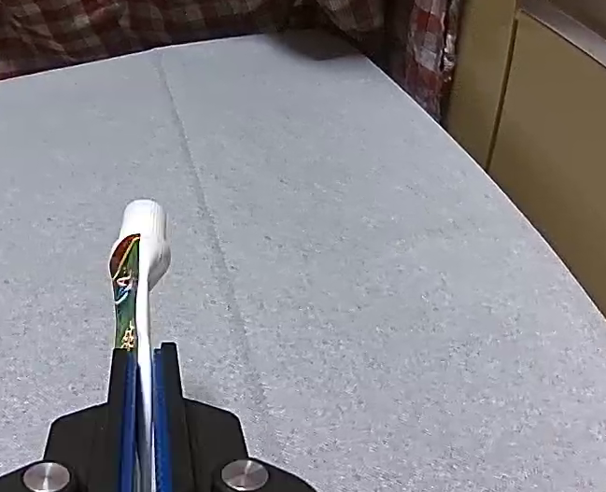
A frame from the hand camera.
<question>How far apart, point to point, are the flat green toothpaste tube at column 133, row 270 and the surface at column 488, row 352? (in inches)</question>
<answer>Estimated: 7.6 in.</answer>
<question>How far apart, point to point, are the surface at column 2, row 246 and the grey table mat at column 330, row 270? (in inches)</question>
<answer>Estimated: 7.5 in.</answer>
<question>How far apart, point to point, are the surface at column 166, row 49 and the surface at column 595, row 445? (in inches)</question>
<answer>Estimated: 18.7 in.</answer>
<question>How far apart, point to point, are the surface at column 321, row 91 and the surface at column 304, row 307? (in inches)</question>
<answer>Estimated: 9.1 in.</answer>
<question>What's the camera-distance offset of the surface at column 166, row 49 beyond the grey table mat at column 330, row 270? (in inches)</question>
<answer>By about 8.1 in.</answer>
